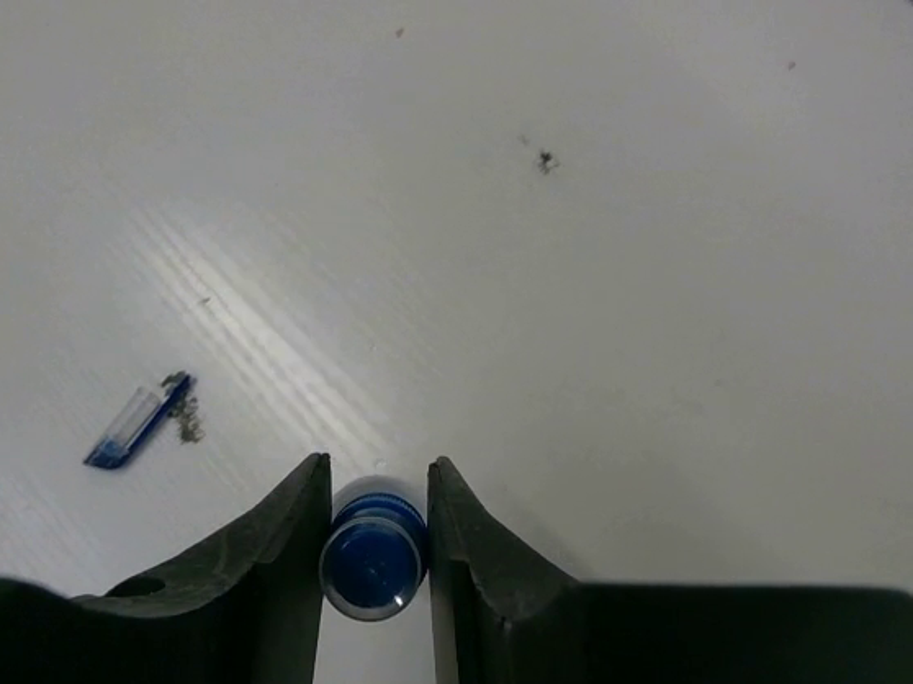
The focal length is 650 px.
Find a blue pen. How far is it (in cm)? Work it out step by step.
Location: (148, 408)
Edges: (97, 467), (177, 374)
Size in pixels = √((177 - 97)² + (467 - 374)²) = 123 px
Actual size ≈ 4.6 cm
Distance from the camera = focal length · actual size / size in pixels = 650 · 4.6 / 123 = 24.3 cm
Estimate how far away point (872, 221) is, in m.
0.235
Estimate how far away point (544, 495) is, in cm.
23.1
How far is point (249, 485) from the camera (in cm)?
23.9
